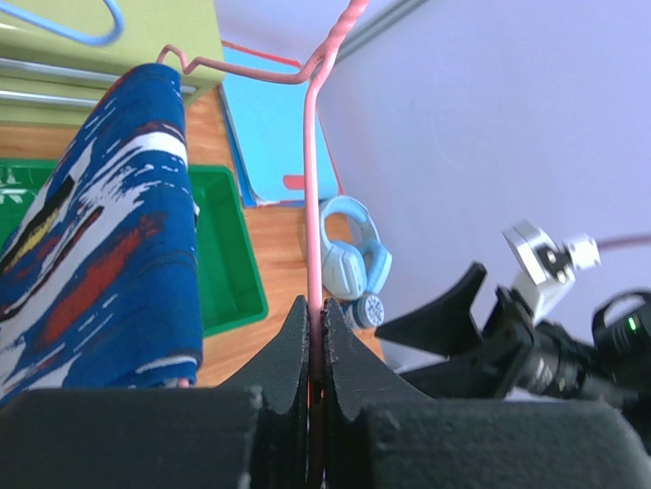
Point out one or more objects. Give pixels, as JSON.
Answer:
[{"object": "pink wire", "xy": [311, 213]}, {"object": "trousers", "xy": [100, 275]}]

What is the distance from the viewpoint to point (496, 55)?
822 millimetres

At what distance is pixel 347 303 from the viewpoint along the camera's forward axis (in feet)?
2.905

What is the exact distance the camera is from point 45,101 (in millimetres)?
506

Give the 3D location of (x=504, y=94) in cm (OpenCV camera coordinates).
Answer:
(33.2, -27.9, 81.8)

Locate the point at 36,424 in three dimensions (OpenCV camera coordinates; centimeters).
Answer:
(-2.1, 1.3, 3.2)

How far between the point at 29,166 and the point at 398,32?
2.502 feet

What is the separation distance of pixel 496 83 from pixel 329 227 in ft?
1.372

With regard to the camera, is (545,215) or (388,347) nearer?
(545,215)

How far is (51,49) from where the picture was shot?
417mm

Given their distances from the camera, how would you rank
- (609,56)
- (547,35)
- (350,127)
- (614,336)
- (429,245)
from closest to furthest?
1. (614,336)
2. (609,56)
3. (547,35)
4. (429,245)
5. (350,127)

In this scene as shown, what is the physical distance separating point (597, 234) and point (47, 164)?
32.09 inches

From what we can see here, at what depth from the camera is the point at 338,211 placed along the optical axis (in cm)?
91.6

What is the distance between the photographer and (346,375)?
83 mm

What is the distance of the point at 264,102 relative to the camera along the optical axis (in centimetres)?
87.0

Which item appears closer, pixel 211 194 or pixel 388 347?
pixel 211 194

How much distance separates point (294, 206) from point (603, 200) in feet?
1.788

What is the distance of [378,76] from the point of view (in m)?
0.983
